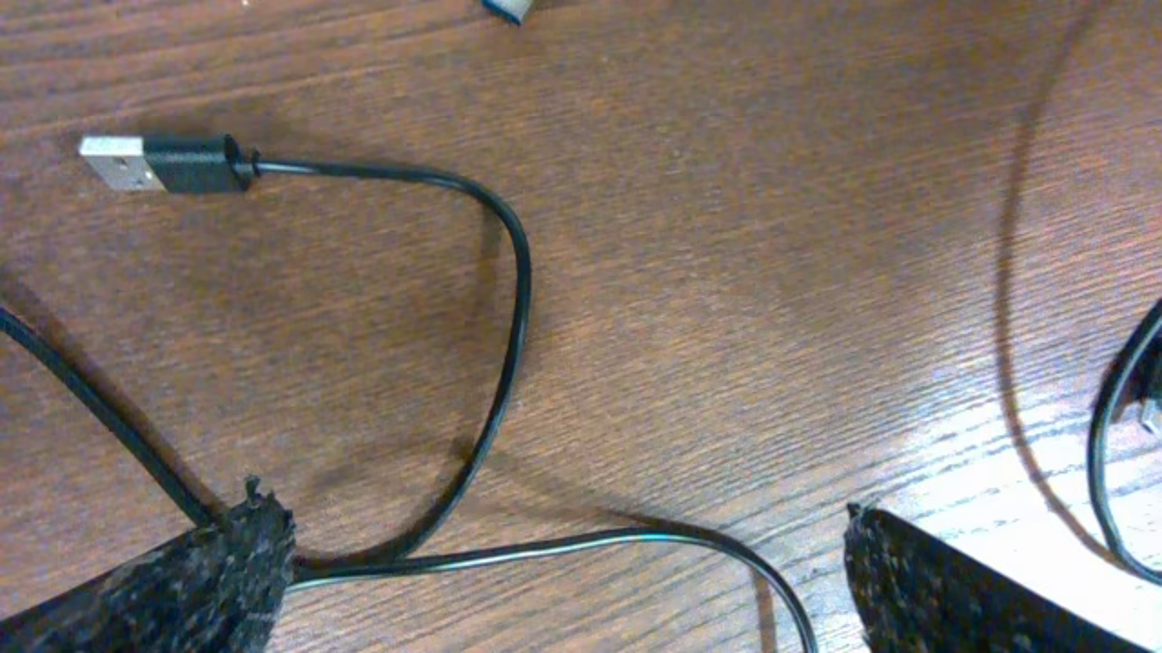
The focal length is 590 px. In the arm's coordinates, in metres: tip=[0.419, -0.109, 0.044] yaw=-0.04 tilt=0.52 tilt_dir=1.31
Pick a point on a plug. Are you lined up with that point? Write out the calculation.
Plug: pixel (171, 164)
Going straight down, the gripper lands at: (551, 473)
Gap right in the image ≈ -0.083 m
Gap up in the image ≈ 0.070 m
Image right, in the arm's axes = (cos(yaw), sin(yaw)) = (cos(-0.04), sin(-0.04)) = (0.999, -0.040)
Image up, in the arm's axes = (-sin(yaw), cos(yaw)) = (0.040, 0.999)
Move = gap right × image right + gap up × image up = -0.083 × (0.999, -0.040) + 0.070 × (0.040, 0.999) = (-0.080, 0.073) m
Goal = tip + move = (0.419, -0.109) + (-0.080, 0.073) = (0.339, -0.036) m
Length of the move = √((-0.080)² + 0.073²) = 0.108 m
Lined up (within 0.02 m)? 0.108 ≥ 0.02, so no
